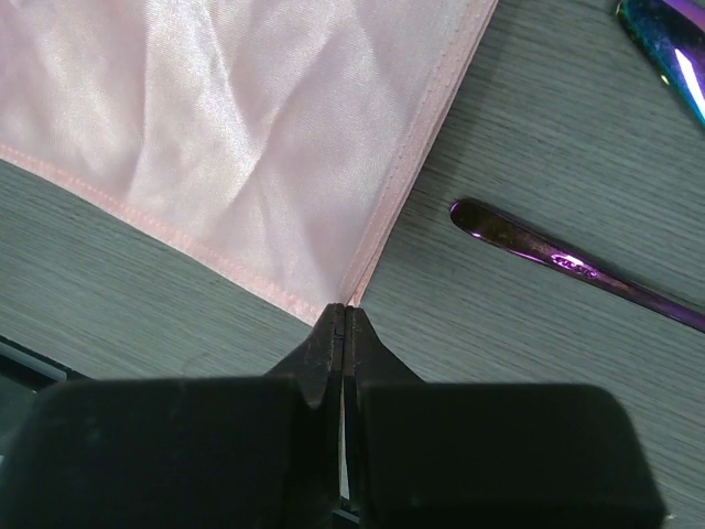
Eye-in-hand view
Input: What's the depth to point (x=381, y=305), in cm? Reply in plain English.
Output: Point (x=381, y=305) appears at a camera distance of 18.1 centimetres.
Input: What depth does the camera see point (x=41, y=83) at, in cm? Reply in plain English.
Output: Point (x=41, y=83) is at a depth of 17.0 centimetres.
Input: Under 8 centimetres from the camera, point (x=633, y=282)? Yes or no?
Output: No.
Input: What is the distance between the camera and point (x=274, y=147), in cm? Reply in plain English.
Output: Point (x=274, y=147) sits 15.6 centimetres from the camera.
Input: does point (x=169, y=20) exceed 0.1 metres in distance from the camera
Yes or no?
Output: Yes.
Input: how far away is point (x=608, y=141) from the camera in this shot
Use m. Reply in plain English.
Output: Seen from the camera, point (x=608, y=141) lies at a depth of 0.129 metres.
